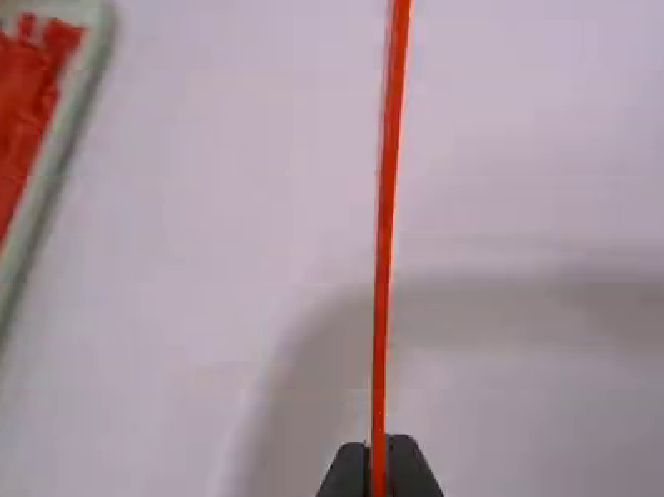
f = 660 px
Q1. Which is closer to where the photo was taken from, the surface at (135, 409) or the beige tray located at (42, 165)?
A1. the surface at (135, 409)

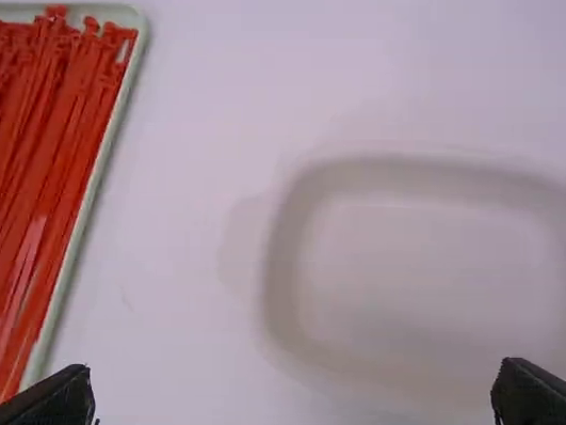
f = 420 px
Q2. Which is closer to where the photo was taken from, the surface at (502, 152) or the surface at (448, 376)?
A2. the surface at (448, 376)

